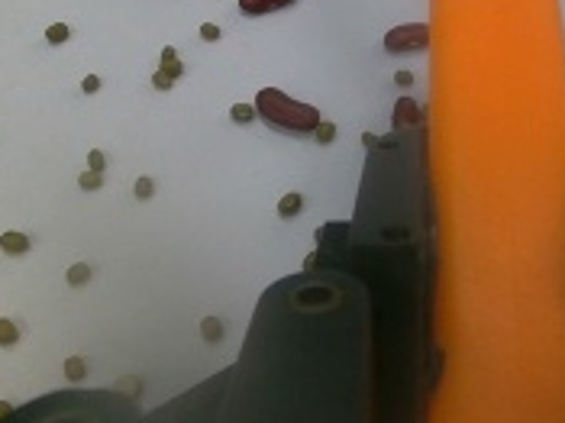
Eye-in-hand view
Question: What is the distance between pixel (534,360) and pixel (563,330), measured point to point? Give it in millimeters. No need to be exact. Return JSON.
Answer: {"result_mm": 5}

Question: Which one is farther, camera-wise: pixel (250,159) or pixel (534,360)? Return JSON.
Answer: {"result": "pixel (250,159)"}

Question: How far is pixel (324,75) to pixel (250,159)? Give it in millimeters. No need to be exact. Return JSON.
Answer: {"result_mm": 32}

